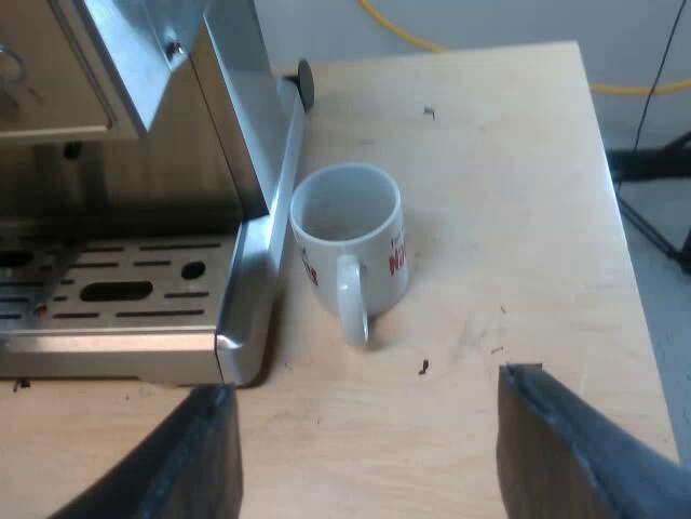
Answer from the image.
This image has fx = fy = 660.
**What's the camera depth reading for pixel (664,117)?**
1.277m

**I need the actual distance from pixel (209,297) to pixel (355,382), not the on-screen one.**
0.124m

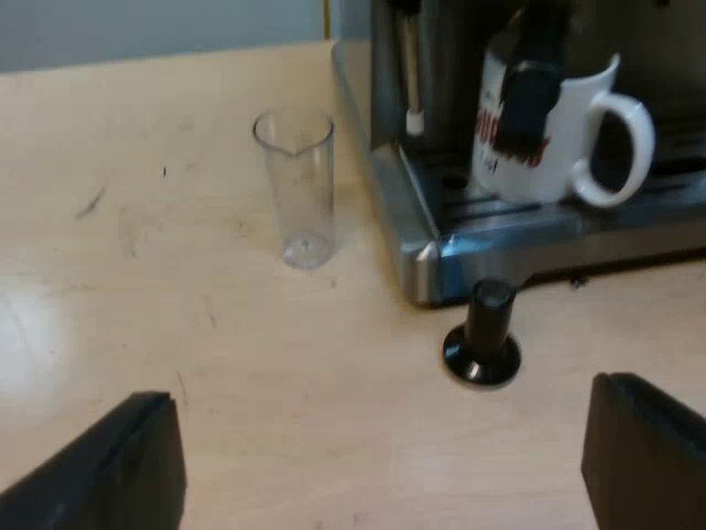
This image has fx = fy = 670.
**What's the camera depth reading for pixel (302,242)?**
0.472m

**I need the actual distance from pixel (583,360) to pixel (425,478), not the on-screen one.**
0.134m

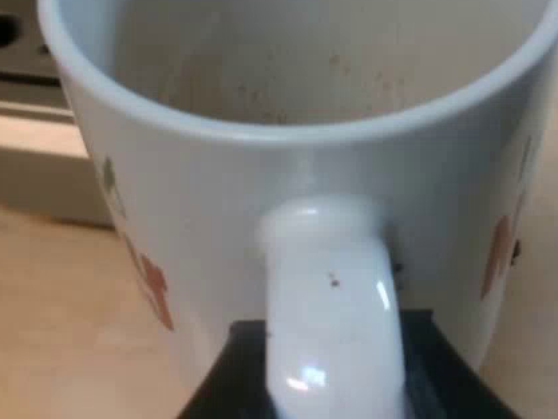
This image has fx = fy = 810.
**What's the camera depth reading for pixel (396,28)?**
0.170m

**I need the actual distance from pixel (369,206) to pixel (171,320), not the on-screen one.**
0.050m

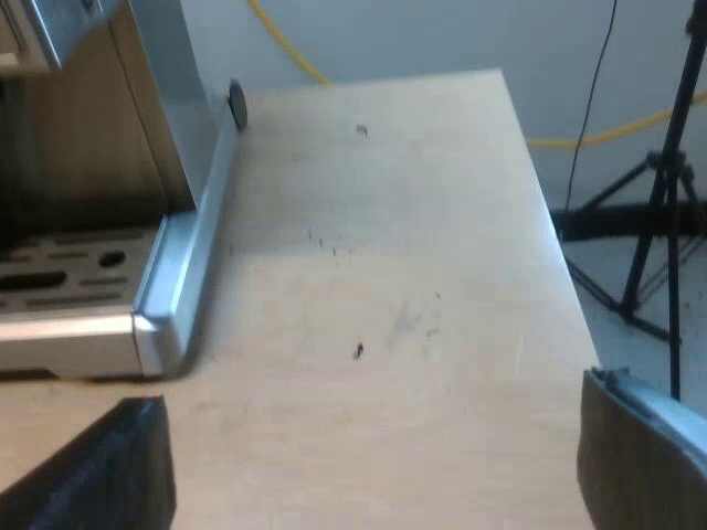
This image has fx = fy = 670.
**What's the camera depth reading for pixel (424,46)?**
1.185m

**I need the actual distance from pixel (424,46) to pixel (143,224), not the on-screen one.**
0.810m

